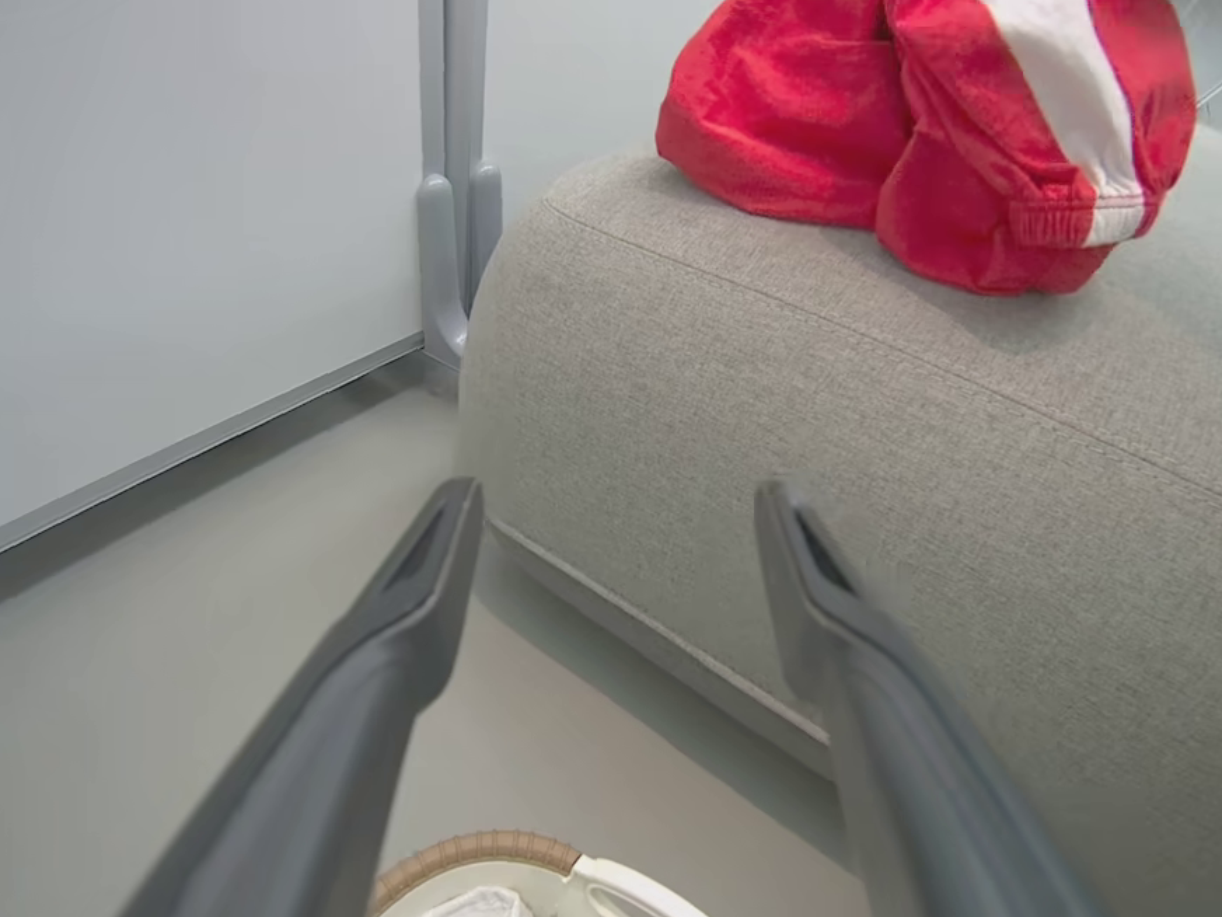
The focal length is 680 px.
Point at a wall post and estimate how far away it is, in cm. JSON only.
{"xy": [449, 192], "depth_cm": 64.2}
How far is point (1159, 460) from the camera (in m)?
0.263
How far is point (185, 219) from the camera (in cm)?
46.6
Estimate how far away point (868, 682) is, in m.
0.072
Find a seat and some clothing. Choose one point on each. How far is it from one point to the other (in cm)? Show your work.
Seat: pixel (960, 443), depth ≈ 28.4 cm
Clothing: pixel (920, 107), depth ≈ 27.6 cm
Gap across the image ≈ 14.0 cm
Depth gap = 28.4 − 27.6 = 0.8 cm
Total distance = √(gap across the image² + depth gap²) = √(14.0² + 0.8²) = 14.0 cm
